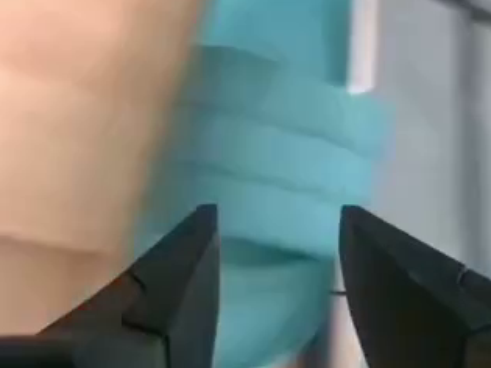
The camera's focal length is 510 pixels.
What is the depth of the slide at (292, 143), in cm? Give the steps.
Real size ~ 8.9 cm
Edges: (178, 108), (373, 169)
Apparent size = sqrt((373 - 178)**2 + (169 - 108)**2) = 204 px
Depth = focal length * real size / apparent size = 510 * 8.9 / 204 = 22.2 cm
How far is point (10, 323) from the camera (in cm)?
24.0
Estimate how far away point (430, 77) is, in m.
1.687
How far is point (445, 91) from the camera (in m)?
1.699
